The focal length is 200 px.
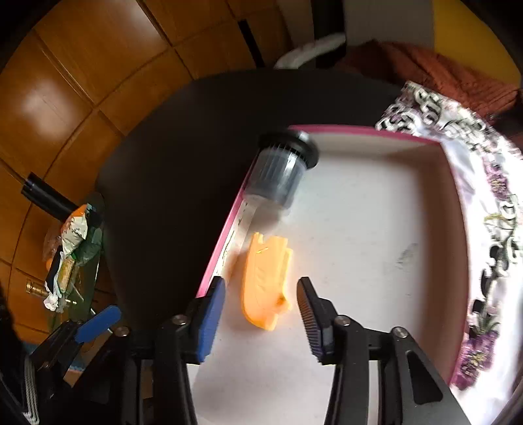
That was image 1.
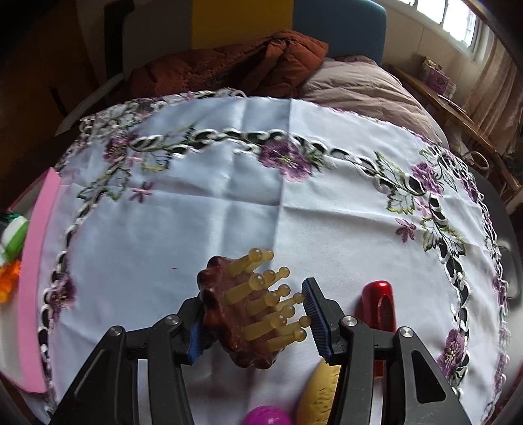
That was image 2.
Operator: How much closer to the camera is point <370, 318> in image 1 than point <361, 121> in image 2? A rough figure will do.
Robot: 14 centimeters
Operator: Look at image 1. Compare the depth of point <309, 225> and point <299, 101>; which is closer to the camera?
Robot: point <309, 225>
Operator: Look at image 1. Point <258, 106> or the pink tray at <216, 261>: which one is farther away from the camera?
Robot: point <258, 106>
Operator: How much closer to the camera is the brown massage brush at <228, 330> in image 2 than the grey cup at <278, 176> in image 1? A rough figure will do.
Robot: 7 centimeters
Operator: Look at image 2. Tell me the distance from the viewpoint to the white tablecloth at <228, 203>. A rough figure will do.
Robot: 17 centimeters
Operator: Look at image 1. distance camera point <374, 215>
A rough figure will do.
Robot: 14 centimeters
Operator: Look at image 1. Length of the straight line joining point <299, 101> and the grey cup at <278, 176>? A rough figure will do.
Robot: 19 centimeters
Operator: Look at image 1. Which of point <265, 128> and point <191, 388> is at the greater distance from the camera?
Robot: point <265, 128>
